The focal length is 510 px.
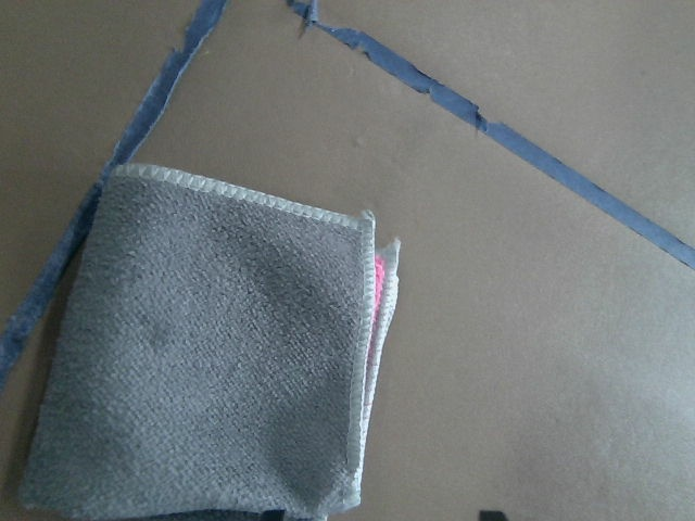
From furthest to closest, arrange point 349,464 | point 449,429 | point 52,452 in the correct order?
point 449,429
point 349,464
point 52,452

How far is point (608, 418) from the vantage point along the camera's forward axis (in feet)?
0.854

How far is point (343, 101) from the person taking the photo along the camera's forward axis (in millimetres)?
227

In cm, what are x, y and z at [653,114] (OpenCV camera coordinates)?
(16.7, -8.1, 27.5)

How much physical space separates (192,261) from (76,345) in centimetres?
5.0

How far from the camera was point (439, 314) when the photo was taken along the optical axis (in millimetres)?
236

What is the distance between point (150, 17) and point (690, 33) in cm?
28.7

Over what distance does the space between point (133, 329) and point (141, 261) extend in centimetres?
2.5

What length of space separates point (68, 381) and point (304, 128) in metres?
0.136

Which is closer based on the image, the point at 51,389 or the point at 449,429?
the point at 51,389

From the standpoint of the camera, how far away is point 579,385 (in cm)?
25.6

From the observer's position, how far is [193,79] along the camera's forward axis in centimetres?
20.9

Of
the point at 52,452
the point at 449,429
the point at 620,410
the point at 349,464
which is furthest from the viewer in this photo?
the point at 620,410

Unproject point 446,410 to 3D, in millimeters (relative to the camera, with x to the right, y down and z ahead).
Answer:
(46, 69, 236)

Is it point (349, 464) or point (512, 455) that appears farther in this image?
point (512, 455)

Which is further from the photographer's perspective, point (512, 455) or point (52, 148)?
point (512, 455)

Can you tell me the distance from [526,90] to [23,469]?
274mm

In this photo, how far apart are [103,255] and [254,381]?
73 mm

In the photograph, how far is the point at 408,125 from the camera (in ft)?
0.771

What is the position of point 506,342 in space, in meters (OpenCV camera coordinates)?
(0.077, 0.038, 0.245)

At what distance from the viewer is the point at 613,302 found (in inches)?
10.36

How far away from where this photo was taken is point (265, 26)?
0.716ft

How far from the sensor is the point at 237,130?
21.3 cm
